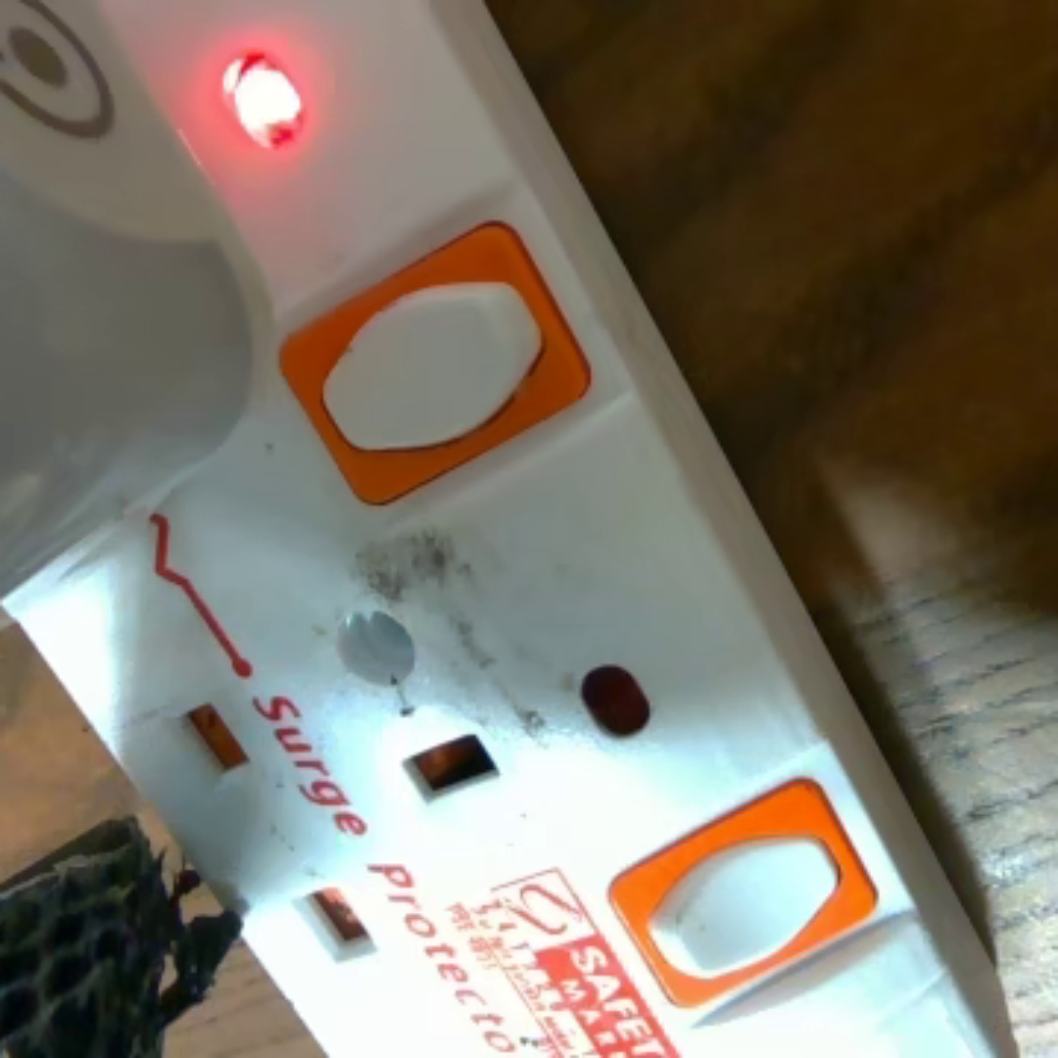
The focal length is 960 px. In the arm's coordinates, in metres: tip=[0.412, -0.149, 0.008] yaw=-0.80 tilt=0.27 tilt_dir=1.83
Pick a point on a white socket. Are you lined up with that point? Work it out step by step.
White socket: pixel (562, 677)
Spot straight below the gripper: (605, 874)
Error right in the picture ≈ -0.002 m
Error up in the picture ≈ 0.025 m
Picture right, in the arm's axes = (cos(yaw), sin(yaw)) = (cos(-0.80), sin(-0.80)) = (0.697, -0.717)
Picture up, in the arm's axes = (-sin(yaw), cos(yaw)) = (0.717, 0.697)
Move = error right × picture right + error up × picture up = -0.002 × (0.697, -0.717) + 0.025 × (0.717, 0.697) = (0.017, 0.019) m
New position = tip + move = (0.412, -0.149) + (0.017, 0.019) = (0.429, -0.130) m
Length of the move = √(0.017² + 0.019²) = 0.025 m
Lined up (within 0.02 m)? 0.025 ≥ 0.02, so no
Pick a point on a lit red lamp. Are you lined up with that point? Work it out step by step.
Lit red lamp: pixel (268, 98)
Spot straight below the gripper: (605, 874)
Error right in the picture ≈ -0.023 m
Error up in the picture ≈ 0.070 m
Picture right, in the arm's axes = (cos(yaw), sin(yaw)) = (cos(-0.80), sin(-0.80)) = (0.697, -0.717)
Picture up, in the arm's axes = (-sin(yaw), cos(yaw)) = (0.717, 0.697)
Move = error right × picture right + error up × picture up = -0.023 × (0.697, -0.717) + 0.070 × (0.717, 0.697) = (0.034, 0.065) m
New position = tip + move = (0.412, -0.149) + (0.034, 0.065) = (0.446, -0.084) m
Length of the move = √(0.034² + 0.065²) = 0.073 m
Lined up (within 0.02 m)? 0.073 ≥ 0.02, so no
